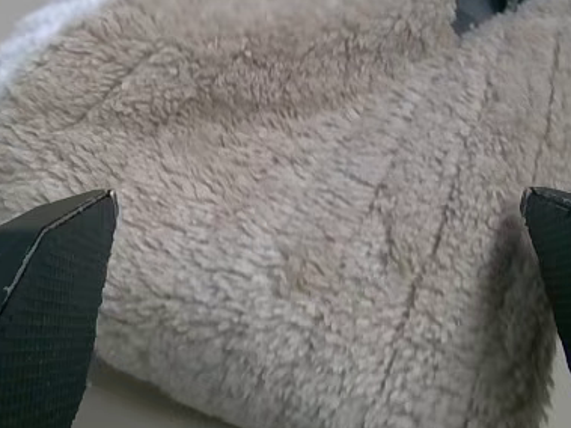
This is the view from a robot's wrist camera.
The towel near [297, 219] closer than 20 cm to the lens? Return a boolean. true
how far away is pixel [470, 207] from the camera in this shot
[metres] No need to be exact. Looks like 0.11 m.
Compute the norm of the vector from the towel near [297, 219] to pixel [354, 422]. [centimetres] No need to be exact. About 3 cm apart.
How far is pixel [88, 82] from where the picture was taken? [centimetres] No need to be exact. I'd say 11 cm.
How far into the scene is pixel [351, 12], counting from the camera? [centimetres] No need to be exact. Estimated at 14 cm.
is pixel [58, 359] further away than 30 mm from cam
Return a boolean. true
